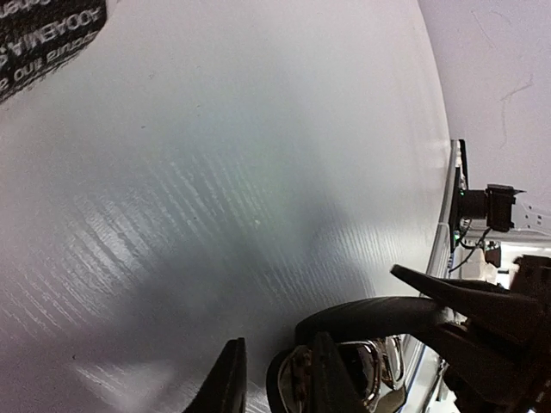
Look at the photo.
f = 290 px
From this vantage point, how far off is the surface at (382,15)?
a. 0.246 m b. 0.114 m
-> a
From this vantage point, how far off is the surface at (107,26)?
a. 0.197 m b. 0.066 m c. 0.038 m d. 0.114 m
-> b
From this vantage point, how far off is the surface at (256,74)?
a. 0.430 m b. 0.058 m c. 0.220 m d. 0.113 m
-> d
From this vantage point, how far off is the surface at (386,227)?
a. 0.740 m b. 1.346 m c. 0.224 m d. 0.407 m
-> c
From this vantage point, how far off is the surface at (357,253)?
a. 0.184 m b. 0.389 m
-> a
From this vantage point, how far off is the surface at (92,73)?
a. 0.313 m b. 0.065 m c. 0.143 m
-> b
